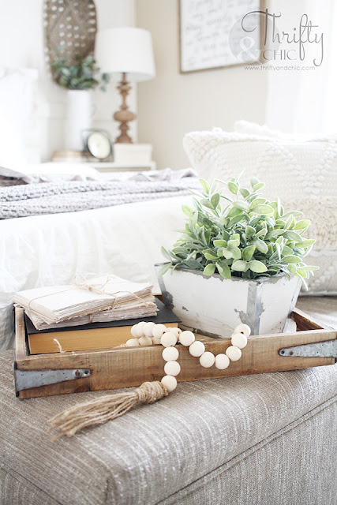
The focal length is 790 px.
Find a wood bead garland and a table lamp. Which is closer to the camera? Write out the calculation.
Wood bead garland: at (153, 387), depth: about 124.6 cm
Table lamp: at (125, 65), depth: about 359.6 cm
Depths: 124.6 < 359.6
Answer: wood bead garland
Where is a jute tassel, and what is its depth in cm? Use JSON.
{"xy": [105, 408], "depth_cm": 120.5}
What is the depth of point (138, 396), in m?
1.231
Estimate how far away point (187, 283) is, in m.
1.471
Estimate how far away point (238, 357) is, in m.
1.314
